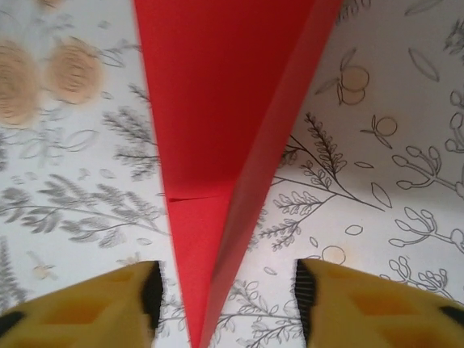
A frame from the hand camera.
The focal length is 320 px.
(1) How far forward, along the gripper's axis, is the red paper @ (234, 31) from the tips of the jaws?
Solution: 52 millimeters more.
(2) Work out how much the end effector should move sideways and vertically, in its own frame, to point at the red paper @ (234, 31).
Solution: The gripper should go 3 millimeters right and 64 millimeters up.
